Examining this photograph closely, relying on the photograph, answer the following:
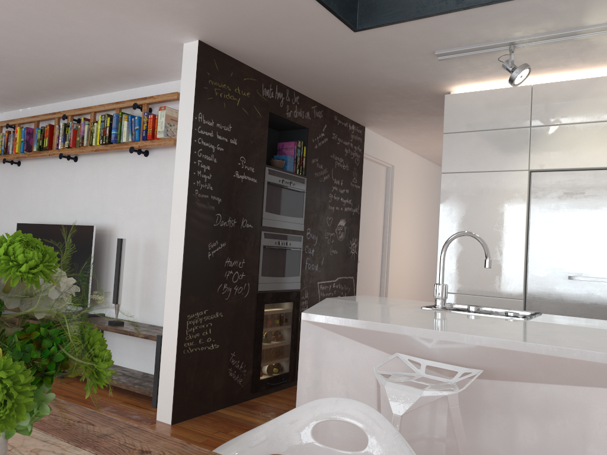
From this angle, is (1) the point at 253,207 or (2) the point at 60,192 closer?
(1) the point at 253,207

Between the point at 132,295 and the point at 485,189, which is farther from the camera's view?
the point at 132,295

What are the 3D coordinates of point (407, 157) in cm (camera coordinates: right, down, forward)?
(129, -87, 653)

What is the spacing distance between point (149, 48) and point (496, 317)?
2875mm

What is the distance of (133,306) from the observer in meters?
4.43

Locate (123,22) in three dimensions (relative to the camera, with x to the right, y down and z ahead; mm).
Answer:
(-1120, -1275, 3272)

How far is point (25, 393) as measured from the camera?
1.99 feet

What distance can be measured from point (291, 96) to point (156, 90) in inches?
45.8

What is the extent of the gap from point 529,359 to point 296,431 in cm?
90

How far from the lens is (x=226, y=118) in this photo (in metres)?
3.71

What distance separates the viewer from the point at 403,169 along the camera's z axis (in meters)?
6.43

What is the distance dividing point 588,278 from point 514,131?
3.74 ft

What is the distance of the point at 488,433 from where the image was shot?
201 cm

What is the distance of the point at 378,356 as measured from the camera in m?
2.25

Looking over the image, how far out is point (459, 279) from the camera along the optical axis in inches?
155

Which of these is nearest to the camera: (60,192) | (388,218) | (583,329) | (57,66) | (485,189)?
(583,329)

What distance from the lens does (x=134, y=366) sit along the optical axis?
14.3 ft

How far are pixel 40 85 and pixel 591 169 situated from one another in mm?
4544

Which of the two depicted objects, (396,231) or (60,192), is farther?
(396,231)

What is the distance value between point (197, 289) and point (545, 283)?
7.80ft

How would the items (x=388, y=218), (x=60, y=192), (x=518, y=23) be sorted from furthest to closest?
(x=388, y=218) → (x=60, y=192) → (x=518, y=23)

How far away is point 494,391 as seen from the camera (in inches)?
79.3

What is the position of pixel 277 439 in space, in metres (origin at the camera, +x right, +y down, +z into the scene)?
(-0.08, 0.62, 1.54)
